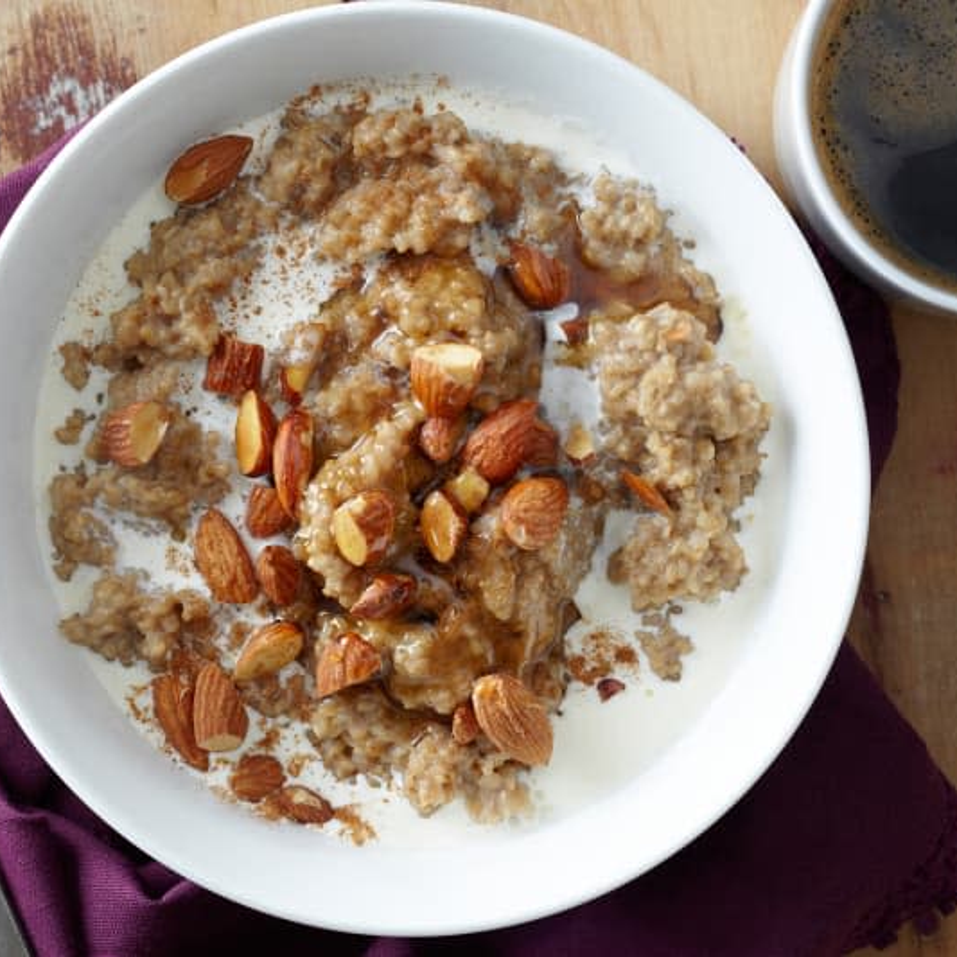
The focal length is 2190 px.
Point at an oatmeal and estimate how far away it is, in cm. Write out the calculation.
Position in the image: (395, 458)
Edges: (201, 765), (573, 173)
Apparent size = √((573 − 201)² + (765 − 173)²) = 699 px
Real size ≈ 15.0 cm
Distance from the camera = focal length × real size / apparent size = 2190 × 15.0 / 699 = 47.0 cm
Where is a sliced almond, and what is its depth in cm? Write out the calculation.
Position in the image: (293, 458)
Edges: (288, 512), (298, 410)
Apparent size = √((298 − 288)² + (512 − 410)²) = 102 px
Real size ≈ 2.2 cm
Distance from the camera = focal length × real size / apparent size = 2190 × 2.2 / 102 = 47.2 cm
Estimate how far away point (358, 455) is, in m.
0.460
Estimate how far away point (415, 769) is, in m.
0.468
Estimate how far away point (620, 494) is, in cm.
47.3
